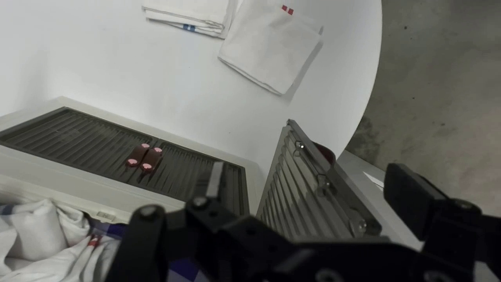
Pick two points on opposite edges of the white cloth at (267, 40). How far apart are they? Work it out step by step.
Physical size ≈ 16.8 cm
Opposite edges: (233, 21), (305, 63)
Size in the image = √((305 − 233)² + (63 − 21)²) = 83 px
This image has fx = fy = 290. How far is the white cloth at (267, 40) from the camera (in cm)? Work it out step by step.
Distance = focal length × physical size ÷ size in the image = 290 × 16.8 ÷ 83 = 58.7 cm
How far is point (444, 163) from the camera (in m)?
1.593
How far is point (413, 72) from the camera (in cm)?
142.6
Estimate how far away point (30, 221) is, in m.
0.331
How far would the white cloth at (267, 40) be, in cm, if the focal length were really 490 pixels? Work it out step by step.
Distance = focal length × physical size ÷ size in the image = 490 × 16.8 ÷ 83 = 99.2 cm
